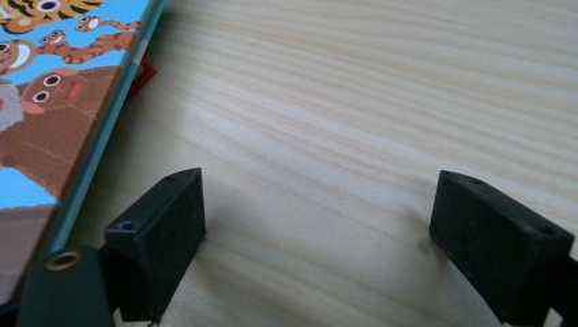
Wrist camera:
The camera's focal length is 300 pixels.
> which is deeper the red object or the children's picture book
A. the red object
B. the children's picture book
A.
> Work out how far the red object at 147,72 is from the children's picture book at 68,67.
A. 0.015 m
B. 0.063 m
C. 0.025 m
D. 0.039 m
D.
